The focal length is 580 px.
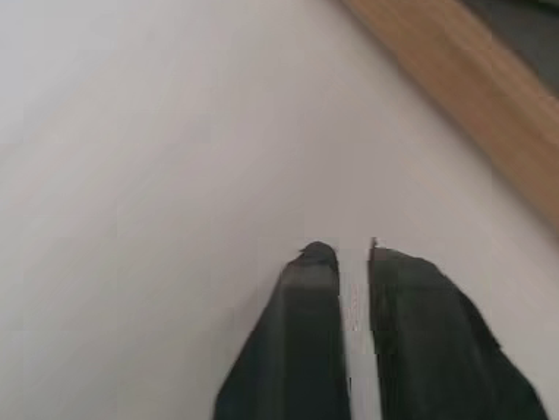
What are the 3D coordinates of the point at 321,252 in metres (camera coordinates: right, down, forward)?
(0.008, 0.008, 0.108)

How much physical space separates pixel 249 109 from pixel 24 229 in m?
0.052

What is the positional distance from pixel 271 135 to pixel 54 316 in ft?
0.186

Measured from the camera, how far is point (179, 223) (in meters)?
0.113

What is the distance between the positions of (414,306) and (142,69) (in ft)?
0.274

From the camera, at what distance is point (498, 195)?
0.429 feet

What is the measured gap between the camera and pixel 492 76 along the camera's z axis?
0.119 m

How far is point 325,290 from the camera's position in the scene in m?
0.077

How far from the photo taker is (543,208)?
0.124 metres

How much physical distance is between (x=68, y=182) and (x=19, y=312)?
0.026 metres

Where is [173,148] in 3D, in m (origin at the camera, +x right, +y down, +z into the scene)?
(-0.022, -0.013, 0.120)

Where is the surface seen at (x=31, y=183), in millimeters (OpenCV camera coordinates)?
(-48, -5, 114)

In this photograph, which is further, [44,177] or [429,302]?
[44,177]

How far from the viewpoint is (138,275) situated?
108 millimetres

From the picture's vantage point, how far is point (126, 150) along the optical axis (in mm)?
119

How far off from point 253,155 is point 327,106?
0.023 metres

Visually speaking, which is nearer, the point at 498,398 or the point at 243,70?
the point at 498,398

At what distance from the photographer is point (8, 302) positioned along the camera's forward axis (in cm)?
10.4

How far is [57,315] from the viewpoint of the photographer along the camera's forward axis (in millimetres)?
104

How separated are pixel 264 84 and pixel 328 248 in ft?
0.145

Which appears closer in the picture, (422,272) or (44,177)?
(422,272)
